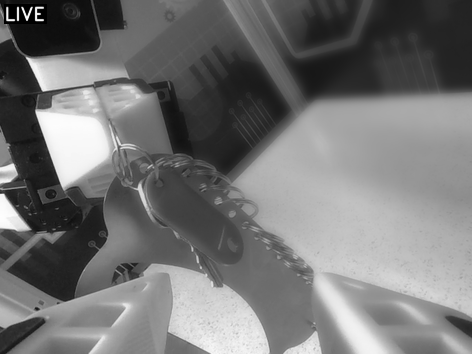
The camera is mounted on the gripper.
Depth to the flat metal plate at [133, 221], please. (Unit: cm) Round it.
12 centimetres

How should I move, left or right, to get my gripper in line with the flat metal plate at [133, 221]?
Left

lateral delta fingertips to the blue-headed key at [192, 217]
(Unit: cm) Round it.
Left: 2 centimetres

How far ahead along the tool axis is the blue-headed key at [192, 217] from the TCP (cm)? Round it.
3 centimetres

